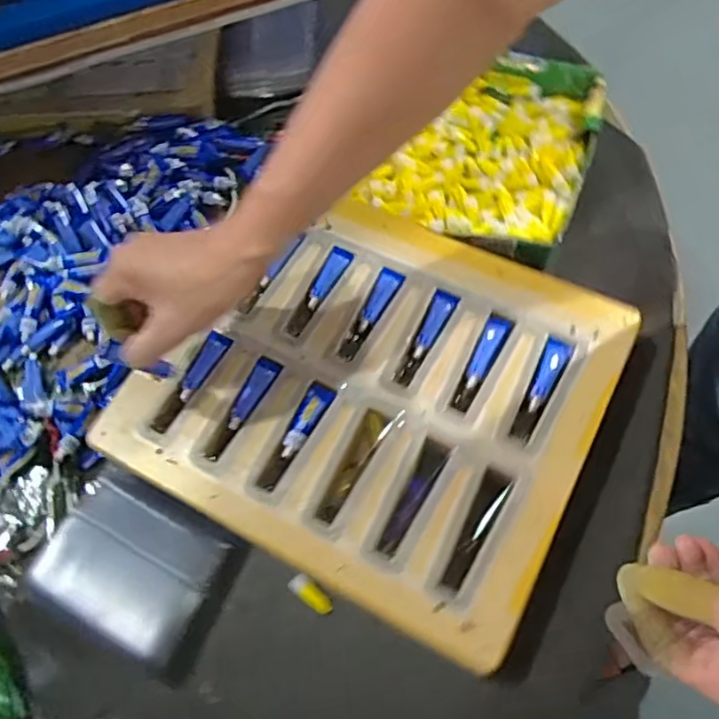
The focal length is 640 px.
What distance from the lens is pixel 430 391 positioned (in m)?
0.489

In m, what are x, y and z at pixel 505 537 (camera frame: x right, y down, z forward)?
(0.101, 0.123, 0.442)

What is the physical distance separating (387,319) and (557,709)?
300mm

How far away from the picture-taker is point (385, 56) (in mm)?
353

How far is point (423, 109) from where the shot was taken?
388mm

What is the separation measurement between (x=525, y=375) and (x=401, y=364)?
0.096m

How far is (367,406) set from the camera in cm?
48.7

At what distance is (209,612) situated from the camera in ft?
1.494

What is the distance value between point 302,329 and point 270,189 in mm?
150

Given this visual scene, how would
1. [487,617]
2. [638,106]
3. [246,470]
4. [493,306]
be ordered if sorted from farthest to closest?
[638,106]
[493,306]
[246,470]
[487,617]

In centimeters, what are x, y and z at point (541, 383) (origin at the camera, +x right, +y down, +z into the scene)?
(13.9, 1.9, 48.8)

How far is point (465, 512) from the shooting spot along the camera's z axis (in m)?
0.449

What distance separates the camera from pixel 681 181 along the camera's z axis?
626mm

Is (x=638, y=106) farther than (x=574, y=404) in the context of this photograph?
Yes

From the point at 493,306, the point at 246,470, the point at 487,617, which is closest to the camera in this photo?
the point at 487,617

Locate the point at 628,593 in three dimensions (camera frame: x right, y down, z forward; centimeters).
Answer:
(15.4, 13.3, 36.4)

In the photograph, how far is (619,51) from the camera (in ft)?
1.960

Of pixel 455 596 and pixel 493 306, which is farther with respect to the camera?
pixel 493 306

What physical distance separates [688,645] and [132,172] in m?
0.586

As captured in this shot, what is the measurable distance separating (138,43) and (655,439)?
0.558 meters

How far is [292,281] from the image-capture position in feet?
1.785

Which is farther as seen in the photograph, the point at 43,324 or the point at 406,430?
the point at 43,324

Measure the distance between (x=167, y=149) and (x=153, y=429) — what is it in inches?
11.70
